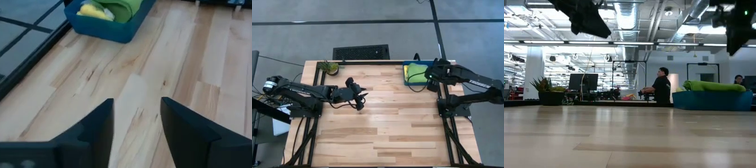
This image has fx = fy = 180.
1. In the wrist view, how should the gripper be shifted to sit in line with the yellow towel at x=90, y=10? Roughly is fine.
Left 8 centimetres and up 5 centimetres
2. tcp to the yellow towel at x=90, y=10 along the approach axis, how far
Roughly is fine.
35 centimetres
